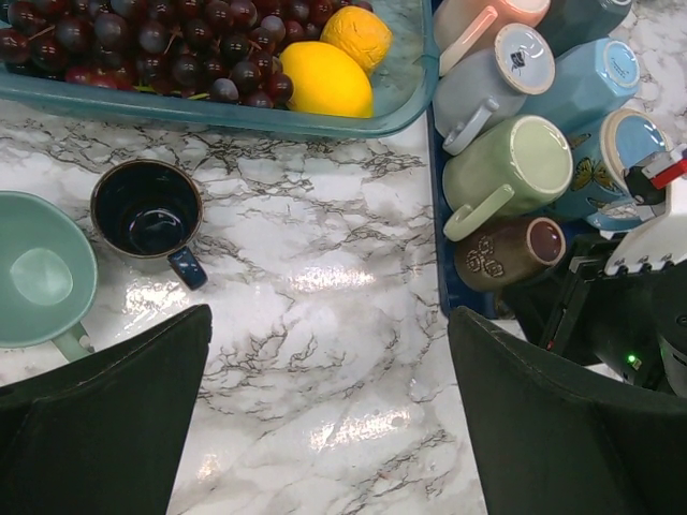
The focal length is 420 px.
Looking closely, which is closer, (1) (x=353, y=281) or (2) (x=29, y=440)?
(2) (x=29, y=440)

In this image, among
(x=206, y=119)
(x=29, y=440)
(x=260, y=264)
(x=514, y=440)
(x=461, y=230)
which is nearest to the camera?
(x=29, y=440)

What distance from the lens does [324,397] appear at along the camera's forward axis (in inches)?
14.07

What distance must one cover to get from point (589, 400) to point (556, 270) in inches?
10.62

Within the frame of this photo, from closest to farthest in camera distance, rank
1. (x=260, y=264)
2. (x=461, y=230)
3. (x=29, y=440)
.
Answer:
1. (x=29, y=440)
2. (x=260, y=264)
3. (x=461, y=230)

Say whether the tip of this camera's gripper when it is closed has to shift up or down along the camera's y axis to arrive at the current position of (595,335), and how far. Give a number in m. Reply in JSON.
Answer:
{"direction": "down", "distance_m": 0.029}

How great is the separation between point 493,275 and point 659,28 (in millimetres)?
530

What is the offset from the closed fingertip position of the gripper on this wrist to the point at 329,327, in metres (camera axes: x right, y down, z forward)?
(-0.009, 0.038, 0.219)

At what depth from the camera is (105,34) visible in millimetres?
261

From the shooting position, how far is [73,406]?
0.245ft

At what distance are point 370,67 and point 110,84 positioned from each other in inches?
8.19

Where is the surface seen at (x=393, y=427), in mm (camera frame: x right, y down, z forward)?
(42, 147, 374)

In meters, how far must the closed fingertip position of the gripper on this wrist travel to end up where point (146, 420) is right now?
0.067

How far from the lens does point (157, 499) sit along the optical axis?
10.8cm

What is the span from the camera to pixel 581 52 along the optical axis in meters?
0.389

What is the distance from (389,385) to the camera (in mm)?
379

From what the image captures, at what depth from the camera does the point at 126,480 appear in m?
0.092

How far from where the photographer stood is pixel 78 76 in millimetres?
285

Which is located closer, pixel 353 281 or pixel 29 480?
pixel 29 480

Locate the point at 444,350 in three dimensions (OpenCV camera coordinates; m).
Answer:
(0.095, 0.084, 0.403)

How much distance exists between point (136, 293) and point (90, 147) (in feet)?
0.393

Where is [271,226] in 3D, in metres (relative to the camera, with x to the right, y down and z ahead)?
(-0.065, -0.031, 0.363)

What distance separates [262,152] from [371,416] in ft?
0.826

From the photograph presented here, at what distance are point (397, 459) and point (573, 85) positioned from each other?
1.256ft

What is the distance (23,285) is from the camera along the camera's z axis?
0.292 metres

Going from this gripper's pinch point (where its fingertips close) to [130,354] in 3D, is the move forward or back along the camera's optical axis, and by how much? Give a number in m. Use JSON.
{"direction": "back", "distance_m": 0.052}

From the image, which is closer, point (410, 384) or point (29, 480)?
point (29, 480)
